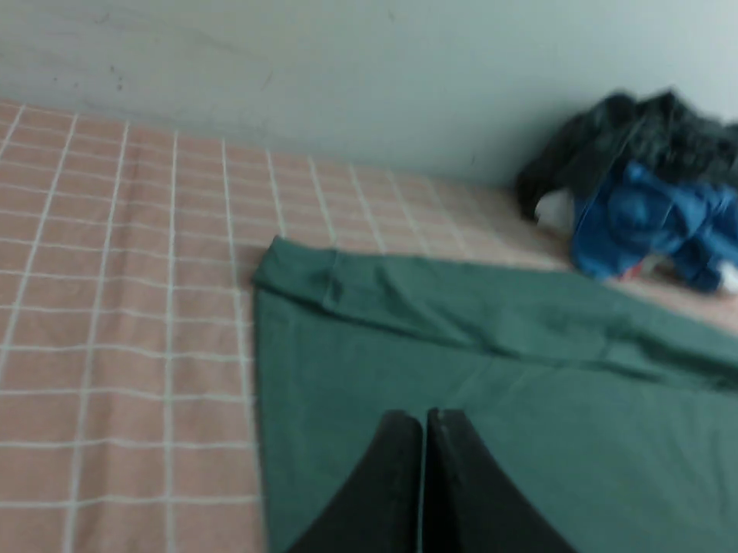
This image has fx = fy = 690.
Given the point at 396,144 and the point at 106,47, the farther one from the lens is the point at 396,144.
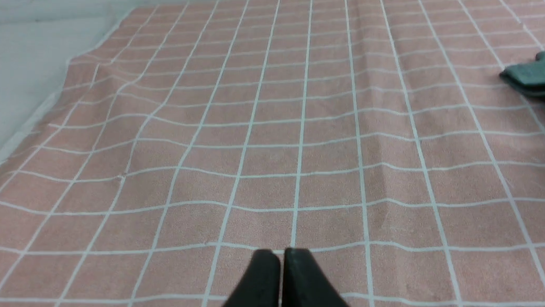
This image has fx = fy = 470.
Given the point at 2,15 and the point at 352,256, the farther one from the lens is the point at 2,15.
